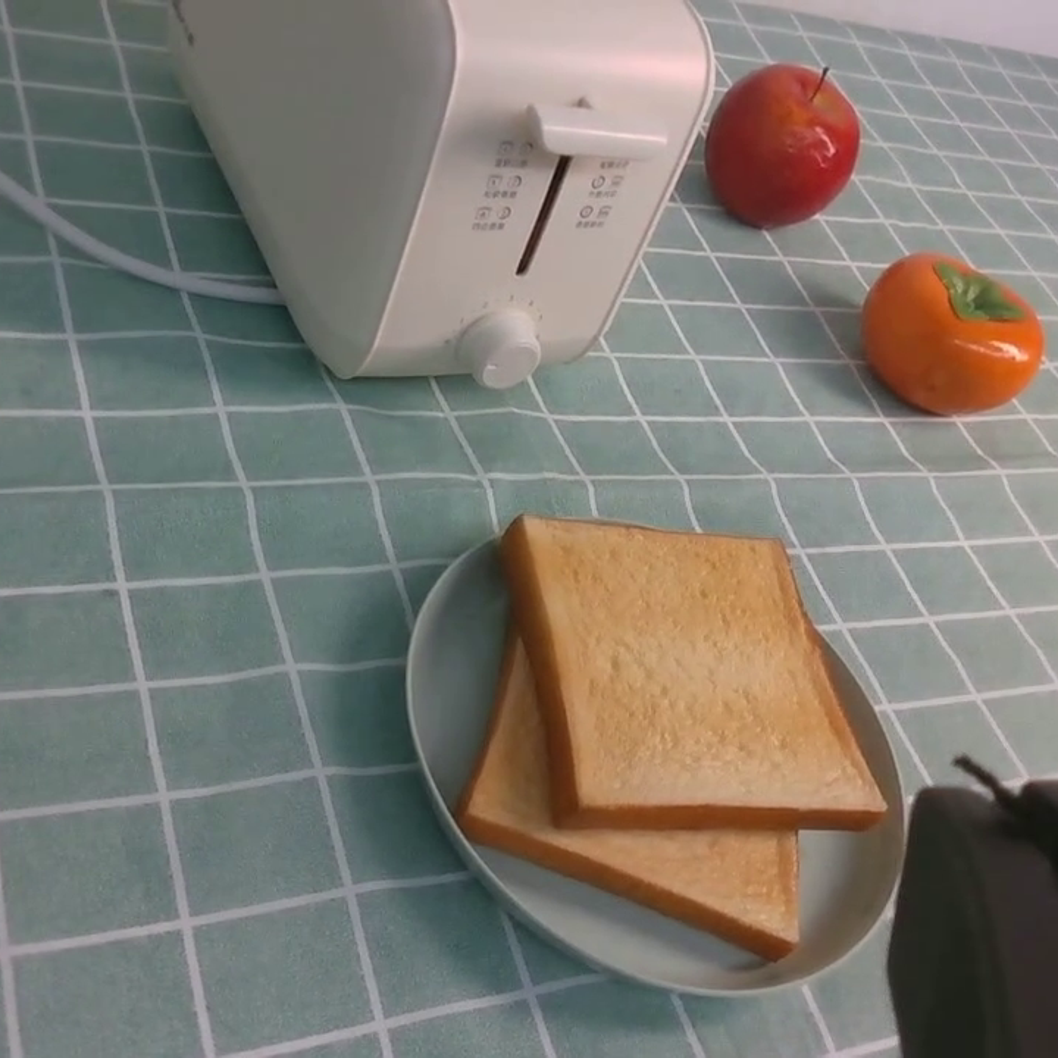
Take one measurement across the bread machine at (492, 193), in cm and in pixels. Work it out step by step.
True span ≈ 17.0 cm
Edge pixels: (234, 193), (669, 193)
Span in pixels = 669 - 234 = 435 px
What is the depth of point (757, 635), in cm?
47.4
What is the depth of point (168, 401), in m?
0.483
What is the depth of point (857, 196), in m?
0.821
